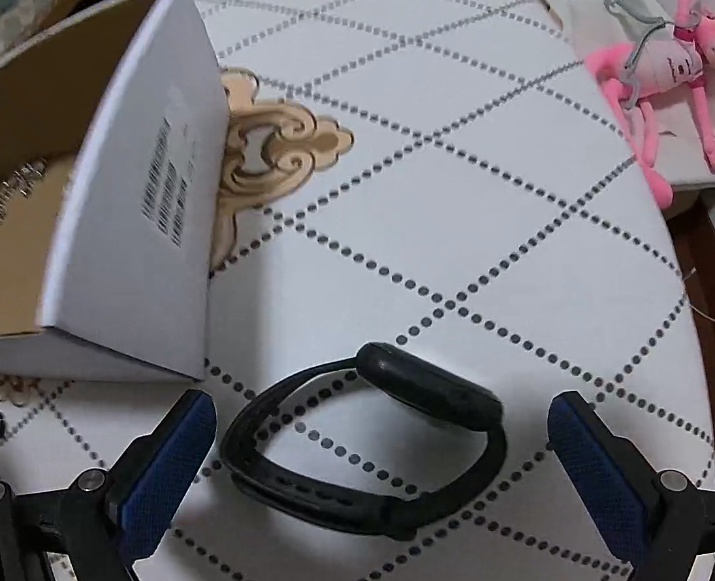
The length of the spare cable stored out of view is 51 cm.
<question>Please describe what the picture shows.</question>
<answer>The picture shows a black wristband-style device lying between two blue-padded gripper fingers on a white surface patterned with dotted lines, with an open white cardboard box to the left and a pink toy in the upper right corner.</answer>
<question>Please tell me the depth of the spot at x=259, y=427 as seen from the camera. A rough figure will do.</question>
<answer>12 cm.</answer>
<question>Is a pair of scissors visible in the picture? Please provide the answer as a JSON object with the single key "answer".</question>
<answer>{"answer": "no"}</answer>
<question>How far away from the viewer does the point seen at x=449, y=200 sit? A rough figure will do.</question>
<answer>14 cm.</answer>
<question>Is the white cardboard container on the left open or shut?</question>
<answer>The white cardboard container is open.</answer>
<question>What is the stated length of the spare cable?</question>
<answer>The stated length of the spare cable is 51 cm.</answer>
